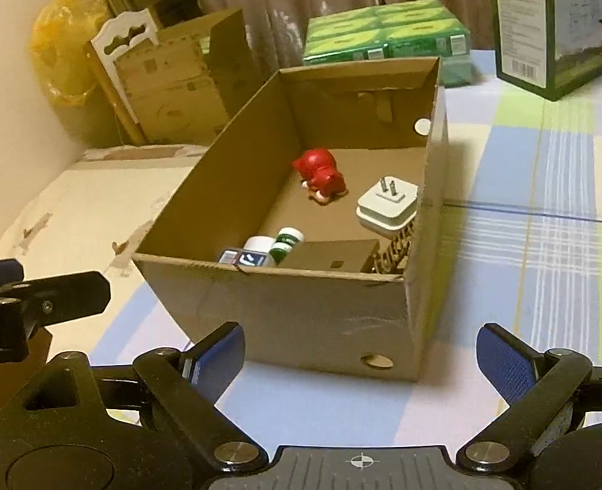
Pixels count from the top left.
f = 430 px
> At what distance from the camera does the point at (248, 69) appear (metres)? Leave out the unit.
1.354
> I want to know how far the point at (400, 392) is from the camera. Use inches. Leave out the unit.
12.5
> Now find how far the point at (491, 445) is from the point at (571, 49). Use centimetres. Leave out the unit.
65.7
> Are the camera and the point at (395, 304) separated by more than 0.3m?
no
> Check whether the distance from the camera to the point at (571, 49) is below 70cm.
yes
